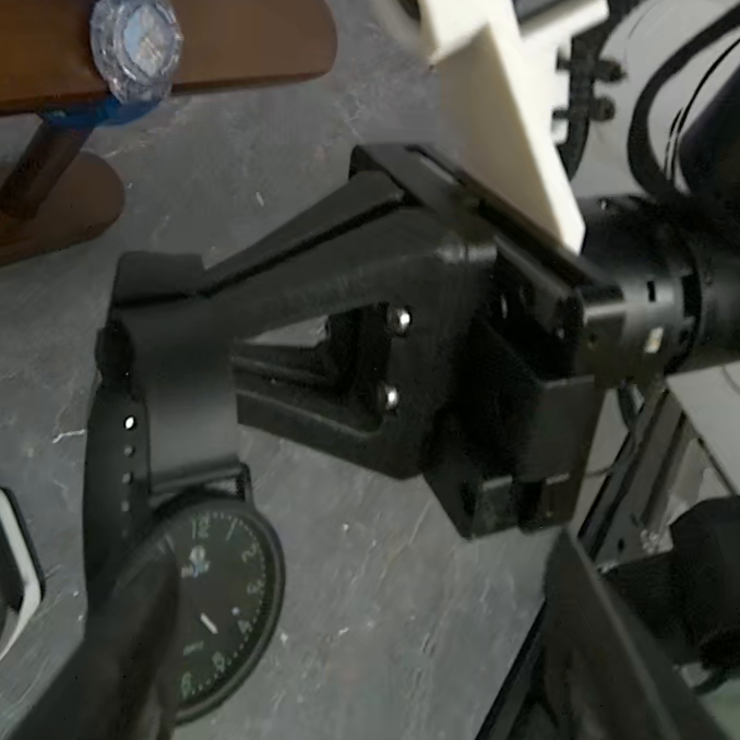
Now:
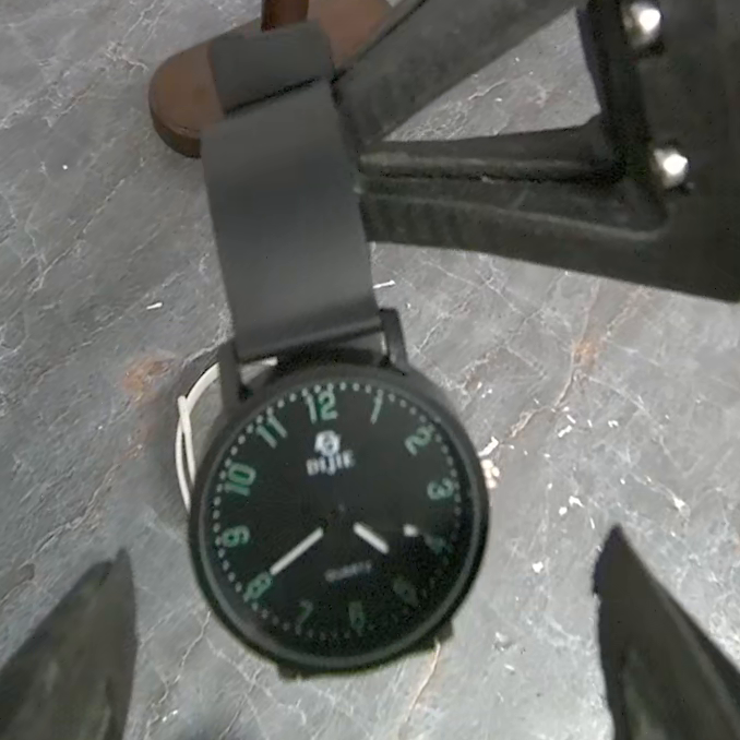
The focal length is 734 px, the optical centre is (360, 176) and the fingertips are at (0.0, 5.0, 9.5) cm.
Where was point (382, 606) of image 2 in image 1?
[203, 674]
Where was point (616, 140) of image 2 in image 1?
[345, 366]
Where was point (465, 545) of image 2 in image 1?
[261, 627]
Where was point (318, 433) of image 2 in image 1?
[193, 547]
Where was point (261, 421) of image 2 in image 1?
[162, 536]
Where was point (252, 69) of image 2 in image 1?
[145, 277]
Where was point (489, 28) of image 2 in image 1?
[321, 300]
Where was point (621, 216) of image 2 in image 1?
[353, 420]
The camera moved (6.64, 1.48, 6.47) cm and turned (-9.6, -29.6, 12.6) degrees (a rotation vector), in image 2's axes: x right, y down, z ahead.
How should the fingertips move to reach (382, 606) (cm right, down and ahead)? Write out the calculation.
Match in image 1: (203, 674)
Lens distortion: small
With the camera's turn undone = (203, 674) rotated by (9.6, 29.6, -12.6) degrees = (685, 513)
Disparity in x = 685 - 382 = 303 px
Pixels from centre = 685 - 360 = 325 px
Depth = (focal length * move right - pixels from centre * move ahead) / disparity = (734 * 6.64 - 325 * 6.47) / 303 = (4873.76 - 2102.75) / 303 = 2771.01 / 303 = 9.1 cm
Right of the camera: about 0.3 cm
Down from the camera: about 5.0 cm
From the fingertips = (right, down, depth) - fingertips = (0.3, 5.0, 9.1) - (0.0, 5.0, 9.5) = (0.3, 0.0, -0.4) cm
Between the fingers? yes
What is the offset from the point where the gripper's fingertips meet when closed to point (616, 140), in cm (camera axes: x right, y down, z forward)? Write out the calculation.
Match in image 1: (345, 366)
Lens distortion: small
With the camera's turn undone = (345, 366) rotated by (9.6, 29.6, -12.6) degrees = (785, 208)
Disparity in x = 785 - 616 = 169 px
Pixels from centre = 785 - 360 = 425 px
Depth = (focal length * move right - pixels from centre * move ahead) / disparity = (734 * 6.64 - 425 * 6.47) / 169 = (4873.76 - 2749.75) / 169 = 2124.01 / 169 = 12.6 cm
Right of the camera = (x - centre x) * depth / focal length = (616 - 360) * 12.6 / 734 = 4.4 cm
Down from the camera = (y - centre y) * depth / focal length = (140 - 176) * 12.6 / 734 = -0.6 cm
From the fingertips = (right, down, depth) - fingertips = (4.4, -0.6, 12.6) - (0.0, 5.0, 9.5) = (4.4, -5.6, 3.1) cm
Between the fingers? no
